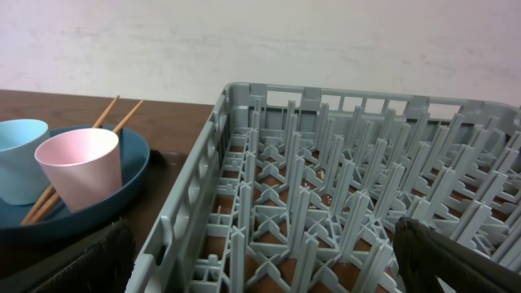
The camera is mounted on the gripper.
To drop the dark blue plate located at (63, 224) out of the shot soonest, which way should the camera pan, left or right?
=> right
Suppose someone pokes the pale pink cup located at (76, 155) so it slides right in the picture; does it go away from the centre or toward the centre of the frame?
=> toward the centre
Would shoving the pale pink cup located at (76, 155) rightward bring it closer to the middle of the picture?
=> yes
